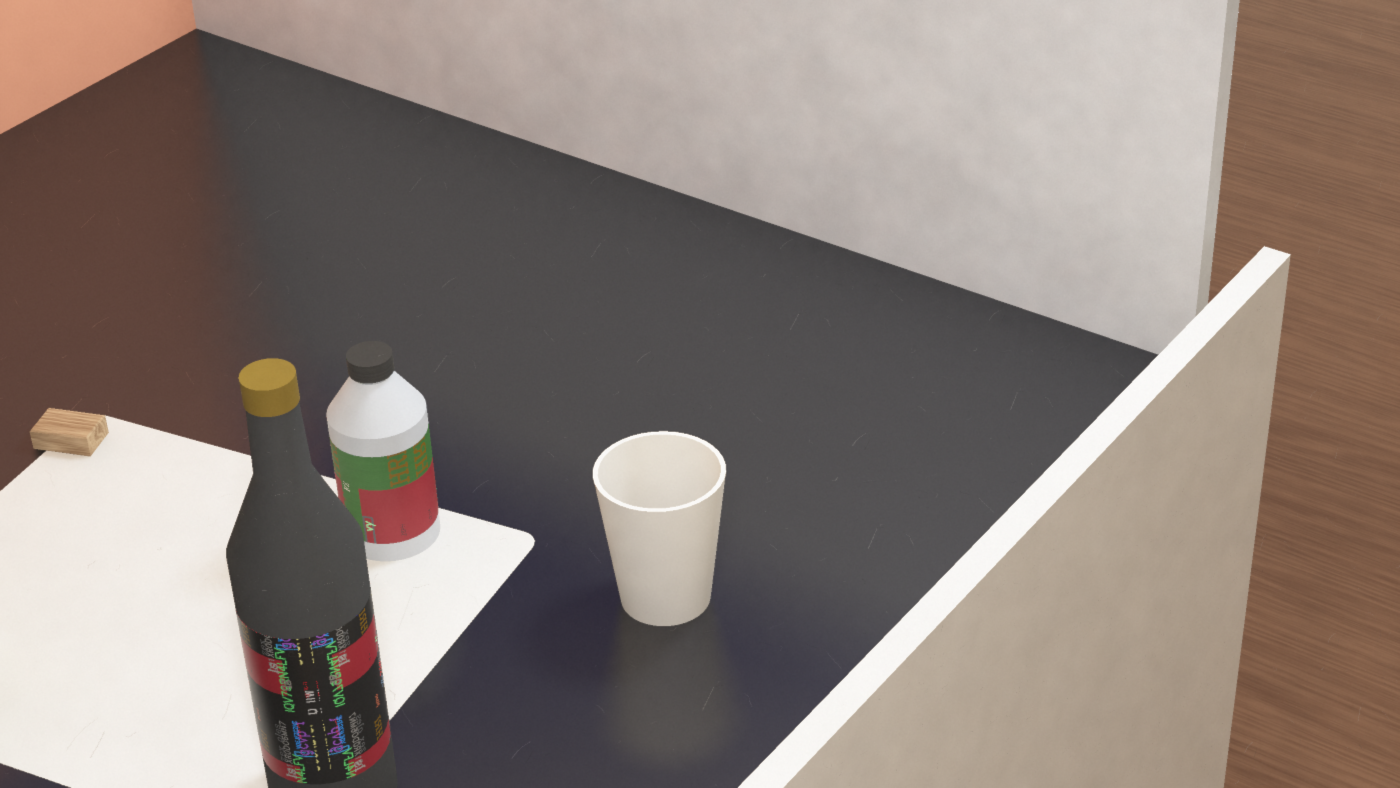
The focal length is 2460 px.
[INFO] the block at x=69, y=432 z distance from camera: 1.75 metres
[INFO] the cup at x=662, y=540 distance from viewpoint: 1.53 metres
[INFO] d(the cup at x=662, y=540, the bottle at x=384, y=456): 0.20 metres
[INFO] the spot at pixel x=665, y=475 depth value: 1.60 metres
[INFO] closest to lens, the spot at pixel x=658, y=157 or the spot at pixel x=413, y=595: the spot at pixel x=413, y=595
